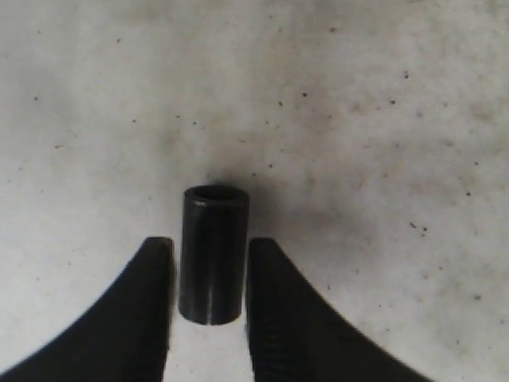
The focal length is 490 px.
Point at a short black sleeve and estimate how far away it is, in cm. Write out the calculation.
Pixel: (216, 216)
Edges: (209, 325), (217, 185)
Span in the image = sqrt((217 - 209)^2 + (325 - 185)^2) = 140 px
True span: about 3.7 cm
Distance from the camera = focal length * true span / span in the image = 490 * 3.7 / 140 = 12.9 cm
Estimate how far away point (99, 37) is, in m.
0.144
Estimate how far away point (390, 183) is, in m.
0.131
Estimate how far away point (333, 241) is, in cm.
13.7
